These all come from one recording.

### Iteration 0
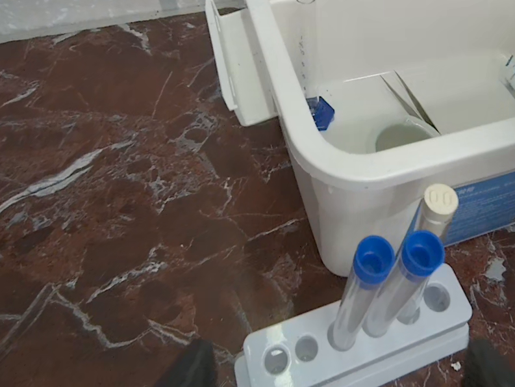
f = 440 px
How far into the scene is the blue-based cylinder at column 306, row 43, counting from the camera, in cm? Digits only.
34.6

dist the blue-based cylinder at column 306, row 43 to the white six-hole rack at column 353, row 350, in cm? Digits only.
21.5

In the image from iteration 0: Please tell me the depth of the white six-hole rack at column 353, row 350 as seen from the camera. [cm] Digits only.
27.1


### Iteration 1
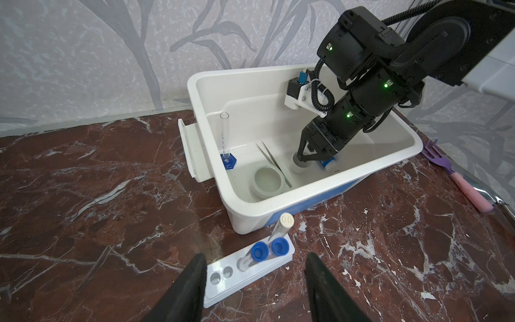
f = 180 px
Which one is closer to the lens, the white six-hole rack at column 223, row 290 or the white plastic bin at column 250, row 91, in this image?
white six-hole rack


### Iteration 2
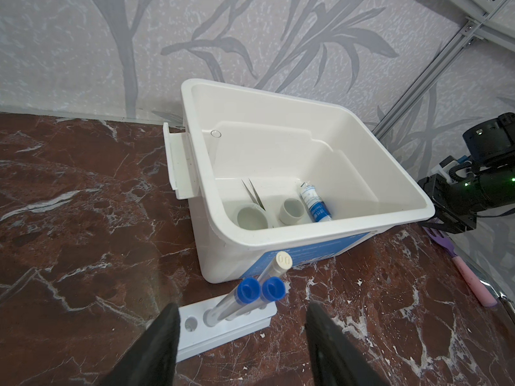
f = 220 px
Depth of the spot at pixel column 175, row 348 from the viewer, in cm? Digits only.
8.8

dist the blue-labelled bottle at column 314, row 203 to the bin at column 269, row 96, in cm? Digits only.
22.2

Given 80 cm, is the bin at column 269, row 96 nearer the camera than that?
yes


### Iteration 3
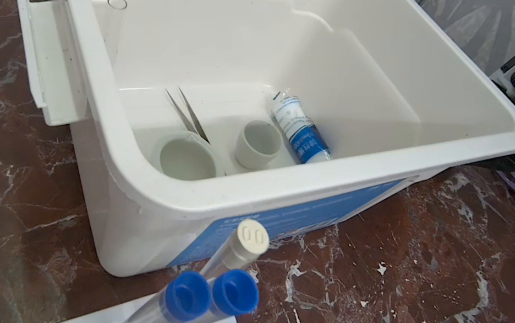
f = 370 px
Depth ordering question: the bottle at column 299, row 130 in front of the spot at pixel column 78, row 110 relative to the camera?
no

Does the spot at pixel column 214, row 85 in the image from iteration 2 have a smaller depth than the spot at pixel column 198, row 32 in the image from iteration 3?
yes

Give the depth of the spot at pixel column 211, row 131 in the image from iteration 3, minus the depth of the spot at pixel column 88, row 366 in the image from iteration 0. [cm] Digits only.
7.9

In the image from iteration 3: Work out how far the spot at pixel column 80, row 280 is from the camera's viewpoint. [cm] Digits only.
26.9

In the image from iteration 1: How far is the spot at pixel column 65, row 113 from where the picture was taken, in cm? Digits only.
41.1

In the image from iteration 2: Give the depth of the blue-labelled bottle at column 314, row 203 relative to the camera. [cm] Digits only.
45.8

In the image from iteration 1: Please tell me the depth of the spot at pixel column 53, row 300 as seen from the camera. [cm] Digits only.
24.5

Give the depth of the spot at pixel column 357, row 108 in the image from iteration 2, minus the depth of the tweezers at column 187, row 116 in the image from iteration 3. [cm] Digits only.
31.6

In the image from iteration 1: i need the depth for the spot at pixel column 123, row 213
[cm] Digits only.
31.9

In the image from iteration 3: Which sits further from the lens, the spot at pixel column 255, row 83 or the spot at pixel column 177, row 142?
spot at pixel column 255, row 83

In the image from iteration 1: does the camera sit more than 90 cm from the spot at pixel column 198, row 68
no

